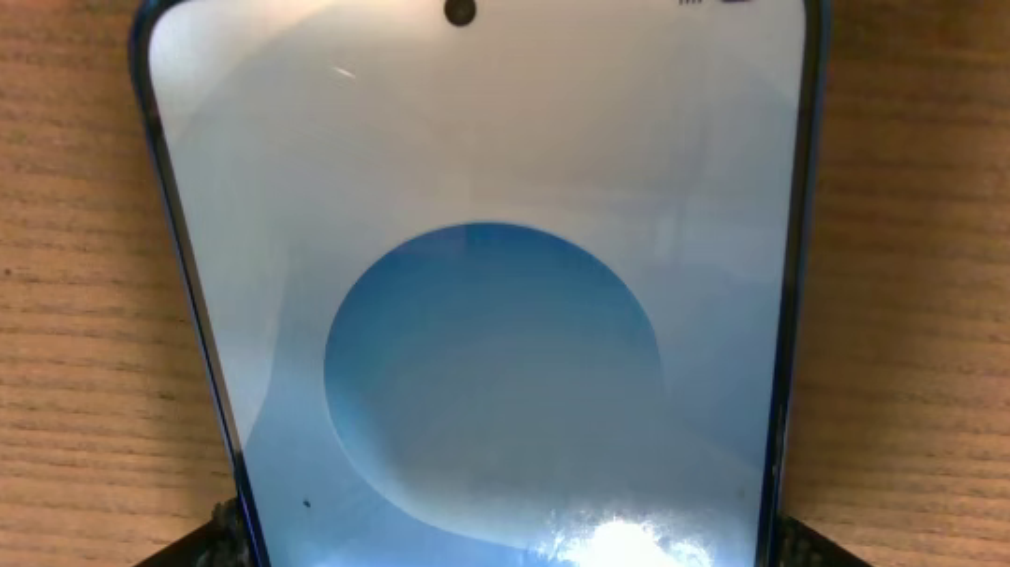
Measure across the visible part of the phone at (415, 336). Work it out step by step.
Physical size ~ 8.1 cm
Opposite edges: (201, 336), (792, 336)
Apparent size = 792 - 201 = 591 px
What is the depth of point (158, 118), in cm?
7.4
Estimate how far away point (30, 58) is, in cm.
7.4
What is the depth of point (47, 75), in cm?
7.4
